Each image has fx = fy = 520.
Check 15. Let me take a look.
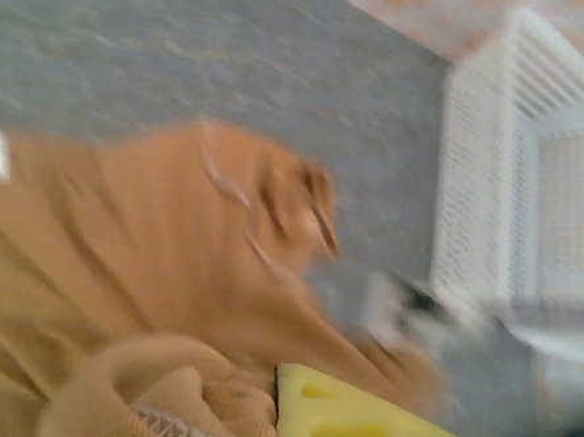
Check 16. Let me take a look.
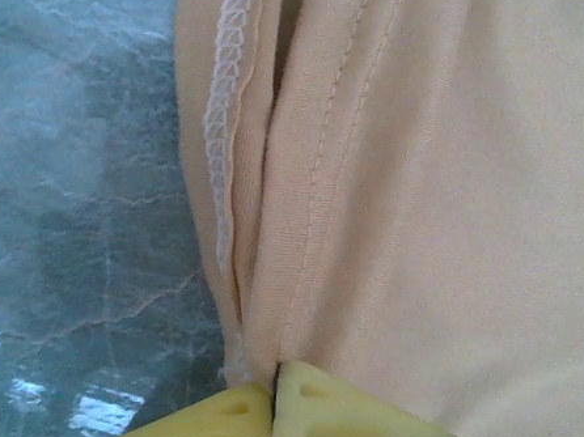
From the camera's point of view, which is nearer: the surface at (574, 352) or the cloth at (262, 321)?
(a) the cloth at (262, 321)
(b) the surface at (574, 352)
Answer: a
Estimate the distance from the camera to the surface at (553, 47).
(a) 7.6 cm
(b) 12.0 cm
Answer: b
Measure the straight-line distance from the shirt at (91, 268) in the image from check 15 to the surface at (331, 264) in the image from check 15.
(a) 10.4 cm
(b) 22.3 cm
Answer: b
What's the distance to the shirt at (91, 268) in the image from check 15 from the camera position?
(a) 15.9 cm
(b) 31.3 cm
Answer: b
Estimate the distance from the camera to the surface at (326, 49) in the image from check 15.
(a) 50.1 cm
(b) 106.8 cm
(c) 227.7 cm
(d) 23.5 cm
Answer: a
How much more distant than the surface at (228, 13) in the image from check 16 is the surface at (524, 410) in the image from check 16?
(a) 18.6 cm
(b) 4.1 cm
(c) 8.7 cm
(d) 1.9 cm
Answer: b
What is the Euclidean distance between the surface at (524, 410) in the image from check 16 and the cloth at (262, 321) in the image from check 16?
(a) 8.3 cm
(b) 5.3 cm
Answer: a
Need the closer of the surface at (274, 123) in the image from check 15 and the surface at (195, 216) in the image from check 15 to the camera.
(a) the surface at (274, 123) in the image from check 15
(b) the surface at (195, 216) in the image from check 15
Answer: b
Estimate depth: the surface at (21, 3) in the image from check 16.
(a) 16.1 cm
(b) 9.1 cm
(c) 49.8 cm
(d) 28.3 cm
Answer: b
